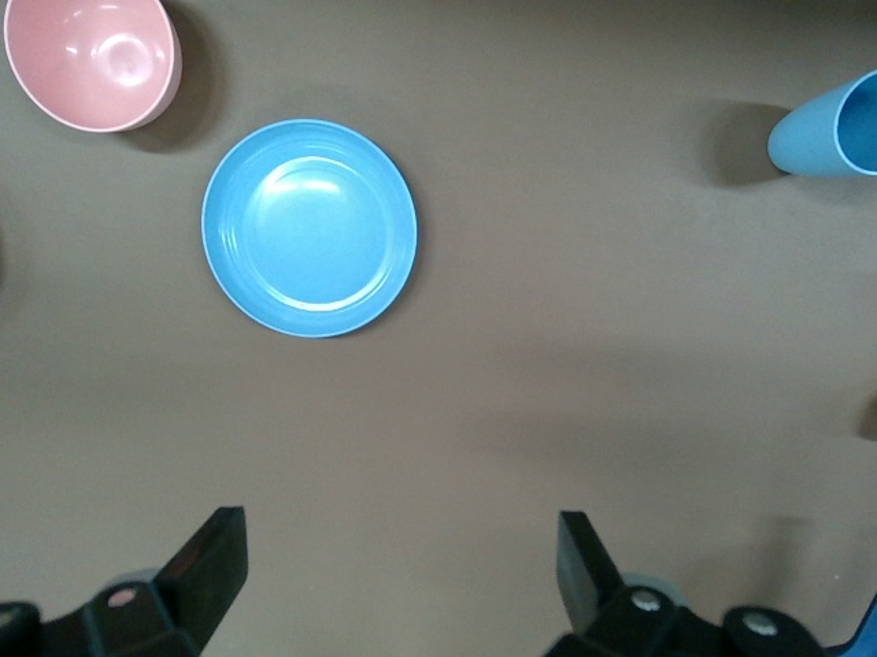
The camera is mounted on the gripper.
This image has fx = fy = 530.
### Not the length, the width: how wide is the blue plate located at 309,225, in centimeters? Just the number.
19.9

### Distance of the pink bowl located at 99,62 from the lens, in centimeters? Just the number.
46.9

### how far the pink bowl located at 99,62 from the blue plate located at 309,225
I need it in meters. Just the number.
0.230

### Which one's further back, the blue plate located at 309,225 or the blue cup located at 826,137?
blue plate

